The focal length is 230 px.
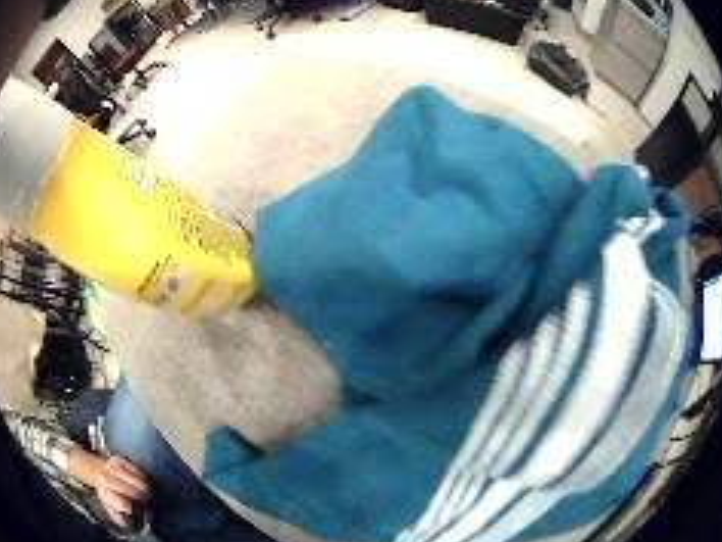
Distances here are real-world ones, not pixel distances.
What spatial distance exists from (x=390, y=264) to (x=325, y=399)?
0.099 metres

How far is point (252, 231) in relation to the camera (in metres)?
0.168

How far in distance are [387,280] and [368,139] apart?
4.46 inches

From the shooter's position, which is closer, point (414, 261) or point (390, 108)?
point (414, 261)

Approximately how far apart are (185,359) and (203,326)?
0.039 m

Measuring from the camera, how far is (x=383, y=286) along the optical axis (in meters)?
0.102

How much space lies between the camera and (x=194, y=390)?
5.94 inches

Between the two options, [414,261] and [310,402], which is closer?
[414,261]

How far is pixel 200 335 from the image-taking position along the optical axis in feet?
0.519

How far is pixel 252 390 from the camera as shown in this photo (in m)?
0.144

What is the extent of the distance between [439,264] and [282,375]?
0.121 meters

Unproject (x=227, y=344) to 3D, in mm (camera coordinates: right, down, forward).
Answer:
(-98, 58, 154)

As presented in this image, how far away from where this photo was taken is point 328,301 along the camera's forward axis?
0.382 feet

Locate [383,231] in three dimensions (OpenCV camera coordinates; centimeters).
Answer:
(1.0, -1.7, 10.1)

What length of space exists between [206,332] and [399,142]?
0.200 metres

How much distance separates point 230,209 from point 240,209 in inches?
0.41

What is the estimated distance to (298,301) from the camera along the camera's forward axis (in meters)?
0.123

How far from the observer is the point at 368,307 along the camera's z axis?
109 millimetres

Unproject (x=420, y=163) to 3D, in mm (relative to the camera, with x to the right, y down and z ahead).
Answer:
(33, -56, 114)

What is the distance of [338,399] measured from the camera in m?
0.135
